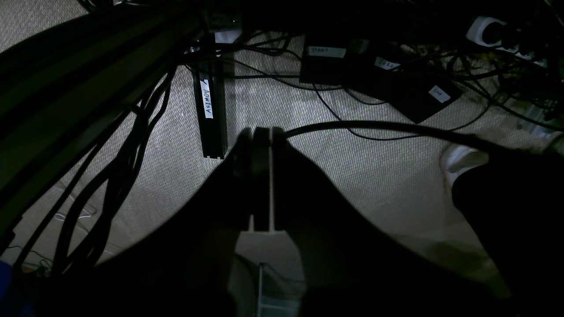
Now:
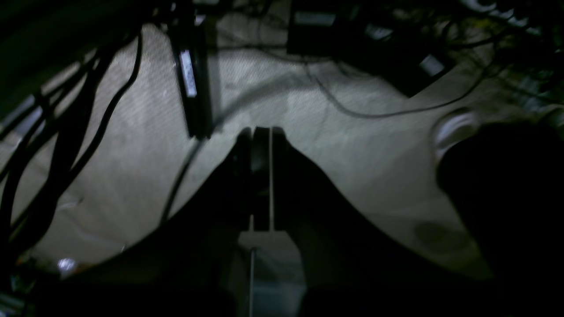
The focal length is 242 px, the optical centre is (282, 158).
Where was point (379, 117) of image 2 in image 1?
[388, 140]
